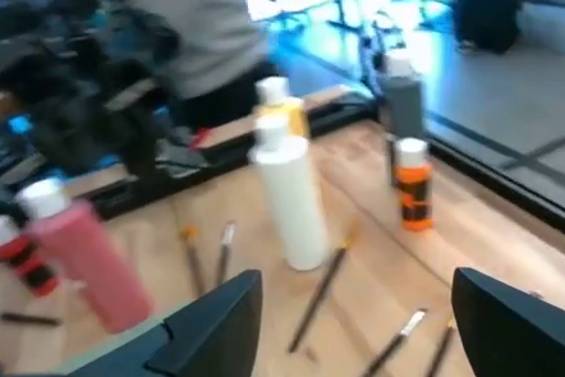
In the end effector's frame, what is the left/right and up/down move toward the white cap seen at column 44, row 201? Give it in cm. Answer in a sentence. Go 24.5 cm to the left and 5.1 cm down.
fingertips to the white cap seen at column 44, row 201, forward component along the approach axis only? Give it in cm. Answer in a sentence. I'd say 22.7 cm.
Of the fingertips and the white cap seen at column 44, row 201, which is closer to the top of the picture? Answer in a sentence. The white cap seen at column 44, row 201 is nearer the top of the picture than the fingertips.
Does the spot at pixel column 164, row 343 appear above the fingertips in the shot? No.
